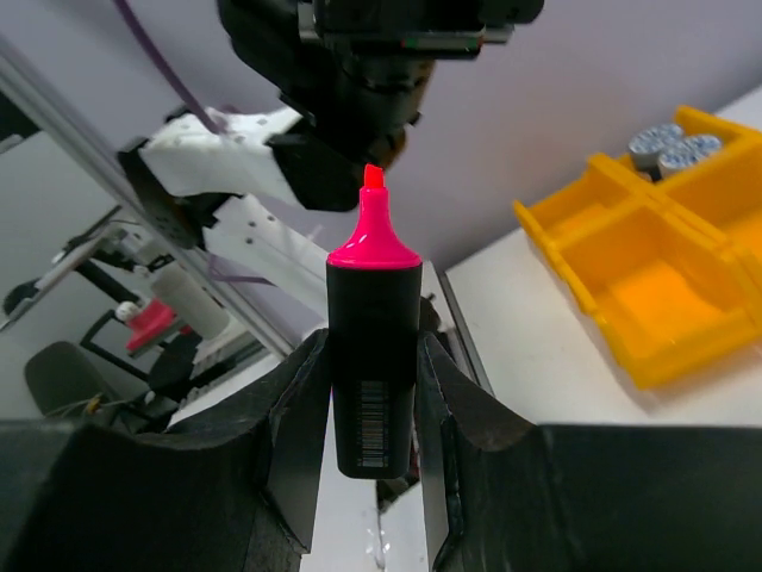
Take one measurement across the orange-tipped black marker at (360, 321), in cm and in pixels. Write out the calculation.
Physical size ≈ 2.6 cm
Endpoints: (329, 321), (418, 321)
Apparent size = 418 - 329 = 89 px
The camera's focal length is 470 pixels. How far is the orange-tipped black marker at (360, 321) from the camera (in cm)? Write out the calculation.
Distance from the camera = focal length · physical size / apparent size = 470 · 2.6 / 89 = 13.7 cm
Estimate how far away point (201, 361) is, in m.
1.04
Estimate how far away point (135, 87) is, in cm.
63.6
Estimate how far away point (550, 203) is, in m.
0.67
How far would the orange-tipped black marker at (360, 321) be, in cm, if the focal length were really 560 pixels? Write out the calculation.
Distance from the camera = focal length · physical size / apparent size = 560 · 2.6 / 89 = 16.4 cm
